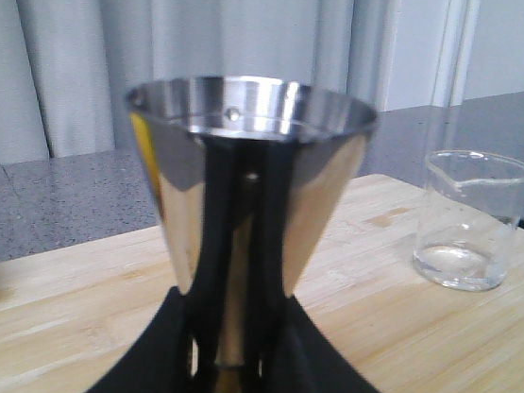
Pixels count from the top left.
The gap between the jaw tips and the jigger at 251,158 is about 6.3 cm.
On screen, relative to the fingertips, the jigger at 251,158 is higher.
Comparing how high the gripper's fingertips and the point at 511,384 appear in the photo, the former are higher.
